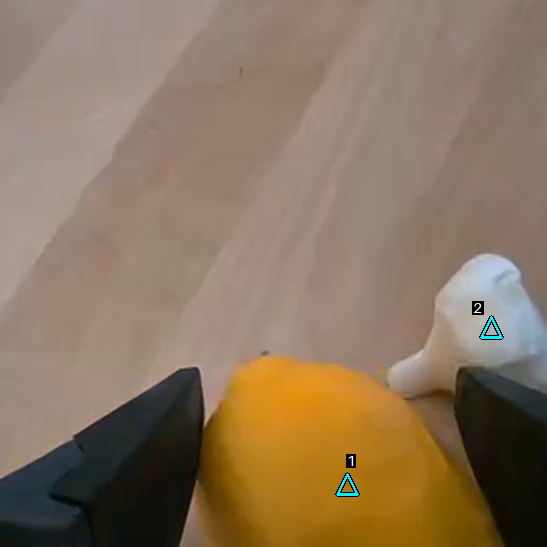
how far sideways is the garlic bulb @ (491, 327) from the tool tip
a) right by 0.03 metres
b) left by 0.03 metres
a
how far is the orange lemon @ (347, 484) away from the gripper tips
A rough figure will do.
0.02 metres
